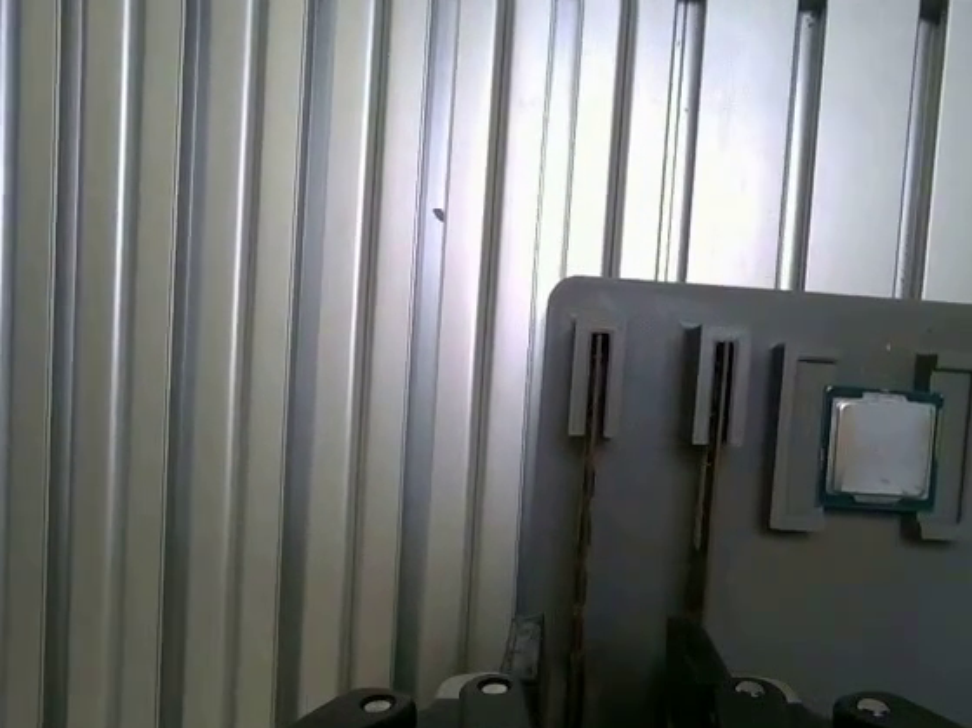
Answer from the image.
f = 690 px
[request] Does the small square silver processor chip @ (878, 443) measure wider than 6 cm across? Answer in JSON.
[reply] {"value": false}
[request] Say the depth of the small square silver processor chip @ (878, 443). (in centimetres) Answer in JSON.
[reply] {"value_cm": 20.6}
